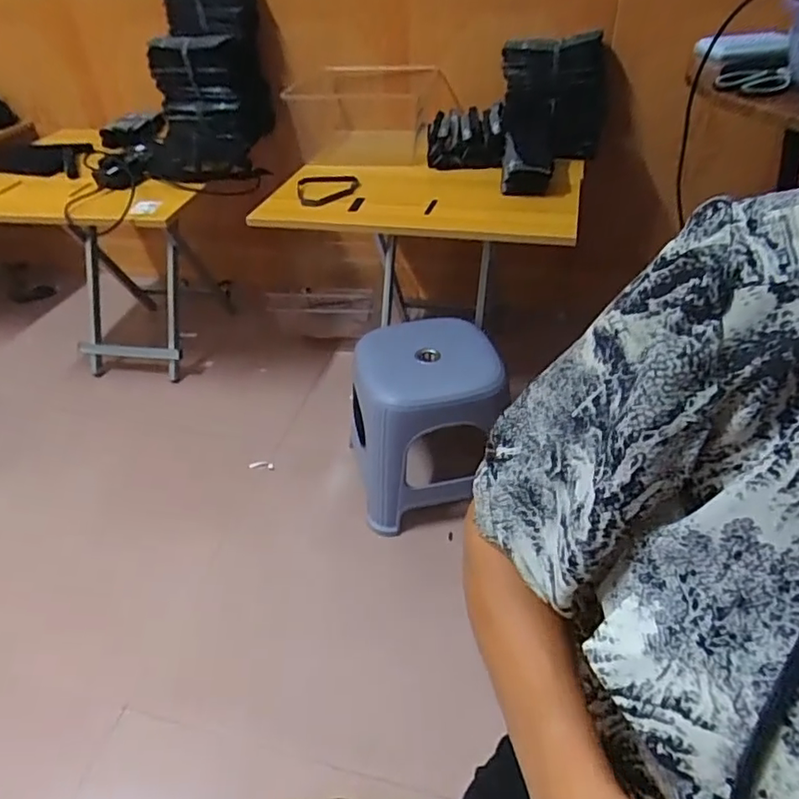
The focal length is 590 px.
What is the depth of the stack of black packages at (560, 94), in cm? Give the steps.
Edges: (553, 38), (553, 158)
Real size ~ 23.8 cm
Size in the image = 158 - 38 = 120 px
Distance = focal length * real size / size in the image = 590 * 23.8 / 120 = 117.0 cm
